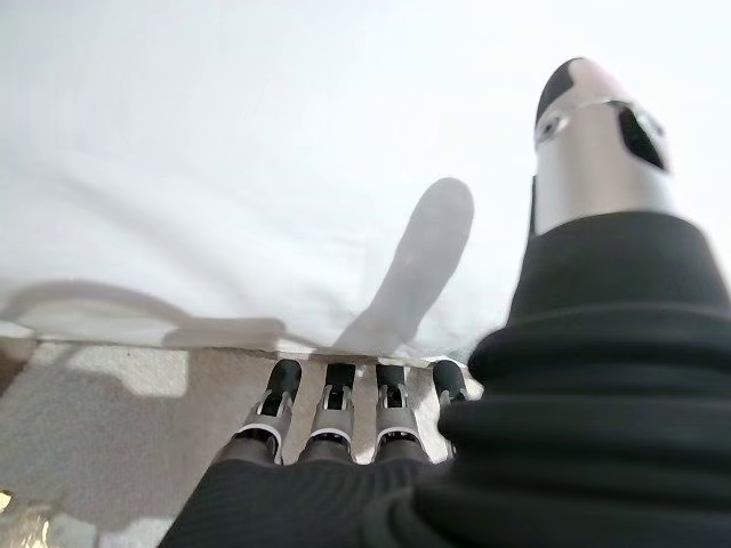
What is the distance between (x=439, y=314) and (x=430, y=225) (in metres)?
0.031

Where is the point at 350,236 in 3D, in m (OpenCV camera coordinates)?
(-0.003, -0.013, 0.115)

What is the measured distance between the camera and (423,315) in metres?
0.120

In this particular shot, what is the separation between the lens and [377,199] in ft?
0.383

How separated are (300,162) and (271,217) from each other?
0.021m

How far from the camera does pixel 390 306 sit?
0.119m

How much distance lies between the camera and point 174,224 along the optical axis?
113mm

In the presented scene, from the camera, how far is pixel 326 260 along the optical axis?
115mm

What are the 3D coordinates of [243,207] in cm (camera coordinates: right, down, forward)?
(-3.7, -2.3, 11.4)

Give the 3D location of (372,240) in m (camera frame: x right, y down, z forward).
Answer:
(0.005, -0.012, 0.115)

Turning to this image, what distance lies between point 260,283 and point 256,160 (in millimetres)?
41

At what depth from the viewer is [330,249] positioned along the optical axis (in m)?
0.115

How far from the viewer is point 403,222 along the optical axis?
11.6cm

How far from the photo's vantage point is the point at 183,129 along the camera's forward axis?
116mm

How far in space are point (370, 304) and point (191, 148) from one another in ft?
0.256

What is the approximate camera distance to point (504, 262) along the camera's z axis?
0.120m
